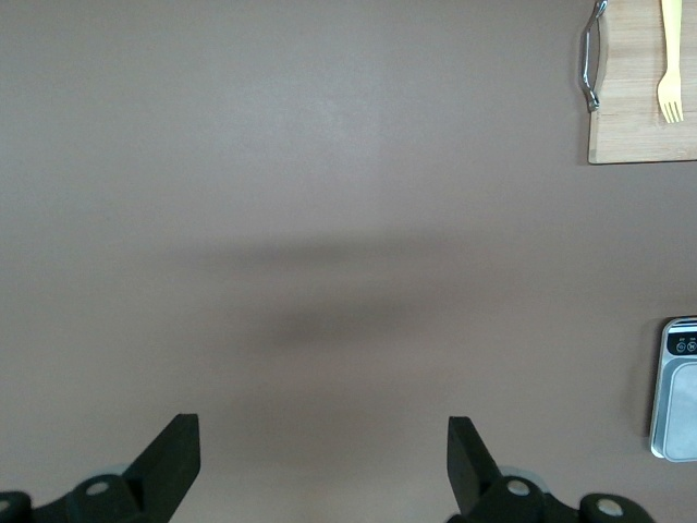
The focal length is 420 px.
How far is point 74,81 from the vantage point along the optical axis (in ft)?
1.476

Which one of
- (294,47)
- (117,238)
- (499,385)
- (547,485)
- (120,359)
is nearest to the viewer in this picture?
(294,47)

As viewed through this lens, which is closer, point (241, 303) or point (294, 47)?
point (294, 47)

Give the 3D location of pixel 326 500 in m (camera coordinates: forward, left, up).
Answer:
(0.587, 0.036, -0.328)

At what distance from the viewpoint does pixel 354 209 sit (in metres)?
0.498

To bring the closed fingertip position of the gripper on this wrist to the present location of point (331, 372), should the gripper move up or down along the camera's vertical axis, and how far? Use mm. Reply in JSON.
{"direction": "down", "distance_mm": 74}

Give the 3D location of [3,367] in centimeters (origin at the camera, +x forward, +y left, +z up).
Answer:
(51.8, 43.0, -12.5)

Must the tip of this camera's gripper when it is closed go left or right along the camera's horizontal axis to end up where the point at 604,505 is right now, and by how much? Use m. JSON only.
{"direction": "right", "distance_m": 0.068}

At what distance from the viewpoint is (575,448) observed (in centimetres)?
59.1

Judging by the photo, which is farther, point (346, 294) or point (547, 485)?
point (547, 485)

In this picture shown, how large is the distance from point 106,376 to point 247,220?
0.889 feet

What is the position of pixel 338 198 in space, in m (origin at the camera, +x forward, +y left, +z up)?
(0.494, 0.016, 0.079)

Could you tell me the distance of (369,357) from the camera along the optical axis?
542mm

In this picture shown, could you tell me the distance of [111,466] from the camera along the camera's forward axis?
554mm

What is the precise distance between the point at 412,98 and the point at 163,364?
43.9 centimetres

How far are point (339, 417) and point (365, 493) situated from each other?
0.126m

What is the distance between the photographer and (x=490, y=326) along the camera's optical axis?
0.541 meters

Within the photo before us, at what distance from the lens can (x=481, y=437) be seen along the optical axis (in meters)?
0.578

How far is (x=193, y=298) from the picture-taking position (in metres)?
0.511

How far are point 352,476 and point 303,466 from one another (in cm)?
7.0

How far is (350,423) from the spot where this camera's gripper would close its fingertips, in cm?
42.4

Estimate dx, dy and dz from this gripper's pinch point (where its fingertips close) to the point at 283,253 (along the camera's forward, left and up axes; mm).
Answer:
(341, 71, 78)

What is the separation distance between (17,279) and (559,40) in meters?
0.683

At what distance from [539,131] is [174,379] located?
1.767 feet

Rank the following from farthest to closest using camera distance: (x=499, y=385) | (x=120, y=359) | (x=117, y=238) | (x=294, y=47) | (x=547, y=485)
(x=547, y=485), (x=499, y=385), (x=120, y=359), (x=117, y=238), (x=294, y=47)

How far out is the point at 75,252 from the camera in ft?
1.610

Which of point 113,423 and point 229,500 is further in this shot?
point 229,500
